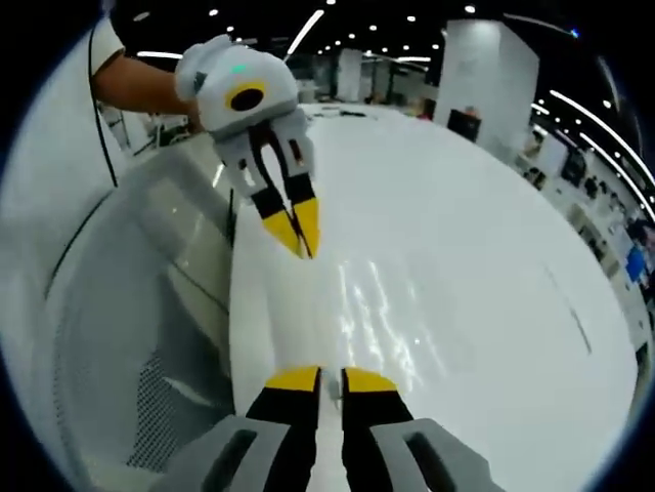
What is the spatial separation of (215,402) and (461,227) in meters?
0.445

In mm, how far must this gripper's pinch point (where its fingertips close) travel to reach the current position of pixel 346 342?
82

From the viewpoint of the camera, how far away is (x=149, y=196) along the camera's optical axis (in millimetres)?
214

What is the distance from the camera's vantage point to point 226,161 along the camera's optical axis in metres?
0.155

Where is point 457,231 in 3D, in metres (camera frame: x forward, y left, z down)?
(0.333, -0.231, -0.053)

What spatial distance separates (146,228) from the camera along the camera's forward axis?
0.712ft

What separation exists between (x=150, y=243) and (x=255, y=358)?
212 mm

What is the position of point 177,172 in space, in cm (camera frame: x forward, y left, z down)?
(25.4, 23.1, -13.6)

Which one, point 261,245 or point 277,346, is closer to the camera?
point 277,346

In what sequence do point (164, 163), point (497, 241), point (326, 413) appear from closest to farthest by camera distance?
point (326, 413) → point (164, 163) → point (497, 241)

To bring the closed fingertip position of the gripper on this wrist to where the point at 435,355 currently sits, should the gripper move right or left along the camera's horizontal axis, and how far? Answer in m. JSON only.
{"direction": "right", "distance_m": 0.102}

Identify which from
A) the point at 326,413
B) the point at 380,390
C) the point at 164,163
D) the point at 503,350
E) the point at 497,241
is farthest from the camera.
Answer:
the point at 497,241

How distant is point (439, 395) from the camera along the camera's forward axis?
0.536 ft

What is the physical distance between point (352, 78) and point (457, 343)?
544.9 cm

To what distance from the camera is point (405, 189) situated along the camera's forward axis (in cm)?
41.4

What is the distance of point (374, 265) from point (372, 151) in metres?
0.437

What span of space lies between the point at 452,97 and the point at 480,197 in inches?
95.13

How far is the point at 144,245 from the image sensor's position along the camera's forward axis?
211mm

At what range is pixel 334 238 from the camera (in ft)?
0.996

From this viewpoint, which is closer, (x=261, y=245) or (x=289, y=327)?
(x=289, y=327)

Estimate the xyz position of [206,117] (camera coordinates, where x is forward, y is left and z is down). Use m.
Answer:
(0.110, 0.085, -0.101)

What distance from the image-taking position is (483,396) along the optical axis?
0.154 m

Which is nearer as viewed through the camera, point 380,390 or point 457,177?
point 380,390

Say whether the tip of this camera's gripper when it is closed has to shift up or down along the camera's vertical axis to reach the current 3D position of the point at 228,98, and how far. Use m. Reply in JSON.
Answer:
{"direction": "up", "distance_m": 0.163}

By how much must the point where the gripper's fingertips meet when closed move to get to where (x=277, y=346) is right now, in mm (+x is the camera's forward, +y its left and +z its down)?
(71, 60, 29)

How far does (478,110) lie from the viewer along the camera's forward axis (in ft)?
4.966

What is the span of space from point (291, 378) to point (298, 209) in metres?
0.129
